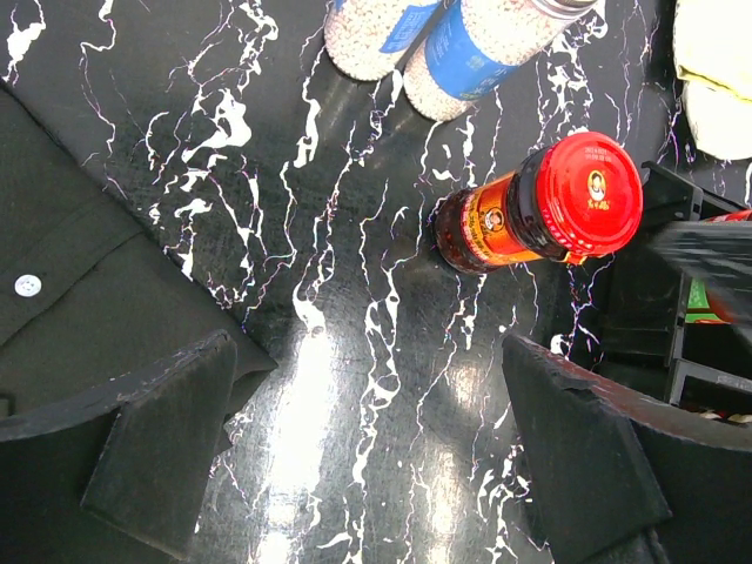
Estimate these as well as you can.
1. What lateral correction lines the TCP up with the cylindrical shaker at (482, 40)? In meters, please.
0.062 meters right
2. Is the button at (27, 284) left or right of the gripper, and by how much? In meters, please.
0.182 meters left
3. Project the fingertip-to-button at (27, 284) vector onto the approach axis: how long is it? In meters, please.
0.071 meters
4. How far must the jaws travel forward to reach the level of the cylindrical shaker at (482, 40)? In meters, please.
0.201 meters
